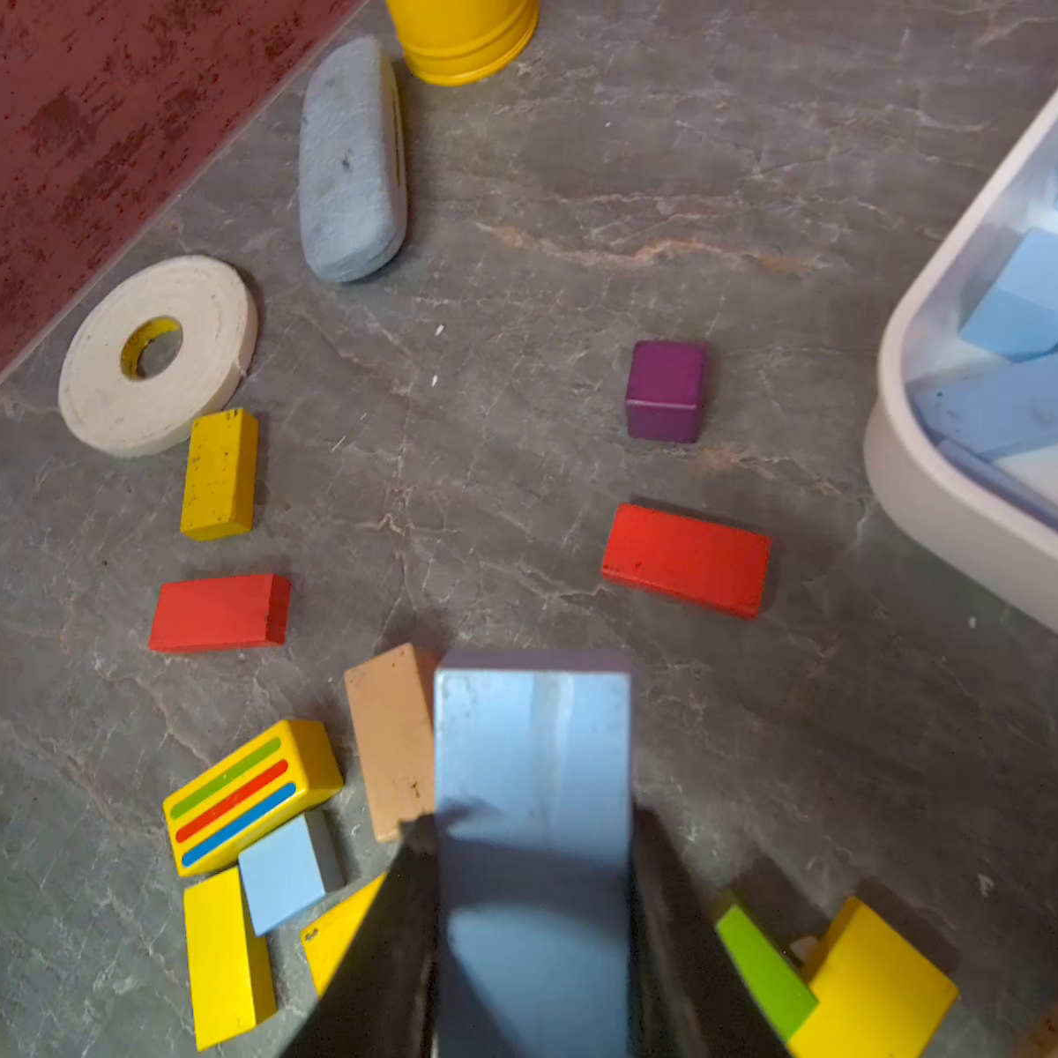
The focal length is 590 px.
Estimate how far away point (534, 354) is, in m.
0.297
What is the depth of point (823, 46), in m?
0.323
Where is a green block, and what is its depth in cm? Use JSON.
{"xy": [776, 986], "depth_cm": 17.0}
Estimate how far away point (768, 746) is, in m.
0.217
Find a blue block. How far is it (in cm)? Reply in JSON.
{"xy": [529, 711], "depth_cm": 8.4}
